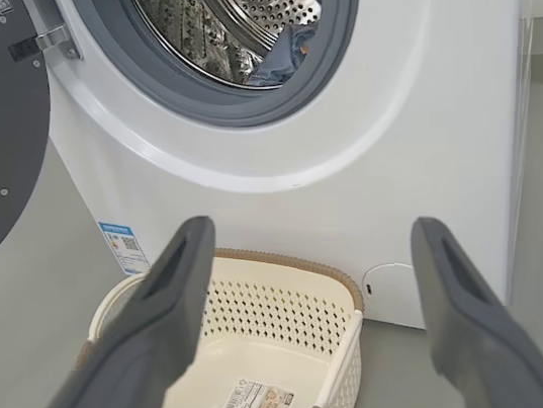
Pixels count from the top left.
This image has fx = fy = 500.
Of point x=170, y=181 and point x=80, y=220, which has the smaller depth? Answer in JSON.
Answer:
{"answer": "point x=170, y=181"}
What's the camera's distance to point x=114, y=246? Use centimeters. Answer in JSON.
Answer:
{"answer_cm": 78.0}
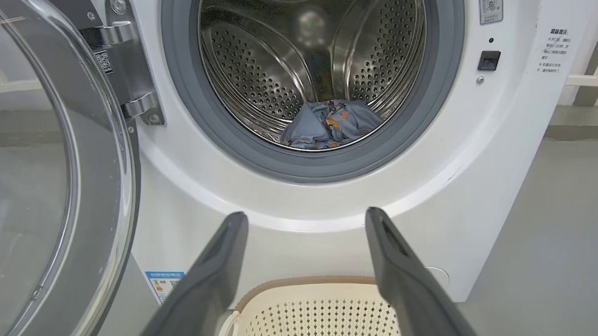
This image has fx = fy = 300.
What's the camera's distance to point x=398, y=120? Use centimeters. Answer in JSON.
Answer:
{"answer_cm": 37.1}
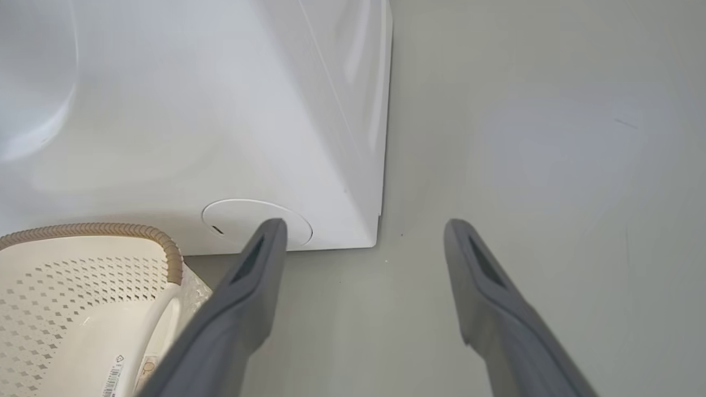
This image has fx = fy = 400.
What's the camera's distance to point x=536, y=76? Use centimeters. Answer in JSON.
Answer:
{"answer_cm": 50.3}
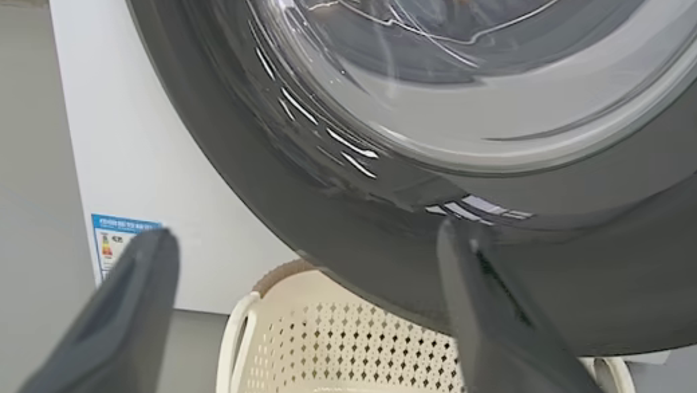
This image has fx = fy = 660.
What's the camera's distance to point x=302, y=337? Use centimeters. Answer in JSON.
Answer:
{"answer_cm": 60.6}
